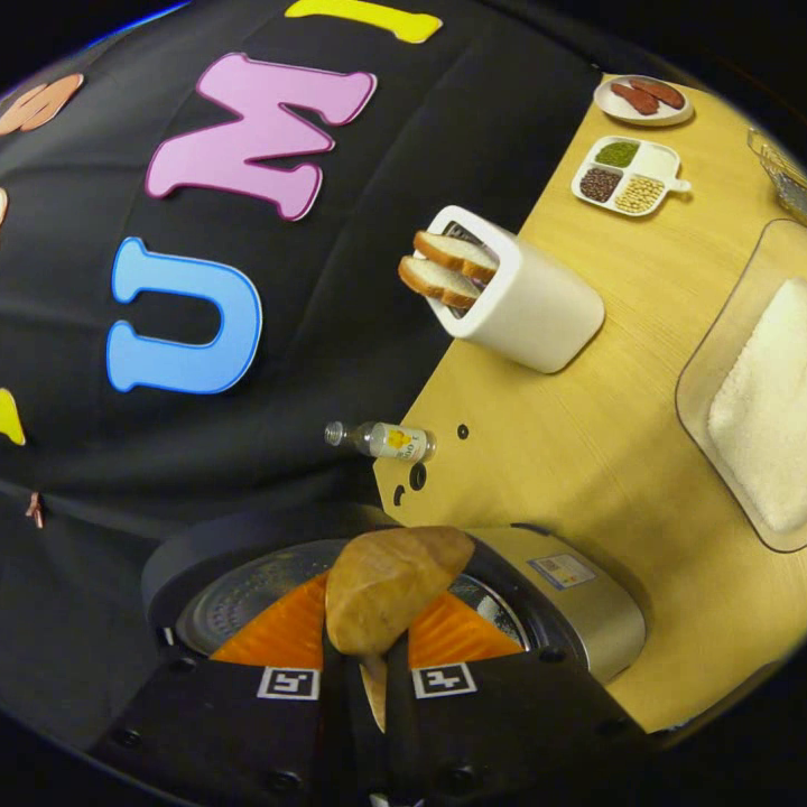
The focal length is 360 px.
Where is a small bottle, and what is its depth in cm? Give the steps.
Position in the image: (374, 438)
Edges: (325, 432), (435, 447)
Size in pixels = sqrt((435 - 325)^2 + (447 - 432)^2) = 111 px
Physical size: about 19.0 cm
Distance = focal length * physical size / size in pixels = 360 * 19.0 / 111 = 61.6 cm
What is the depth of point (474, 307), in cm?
31.4
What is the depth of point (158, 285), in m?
0.516
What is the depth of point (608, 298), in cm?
32.4
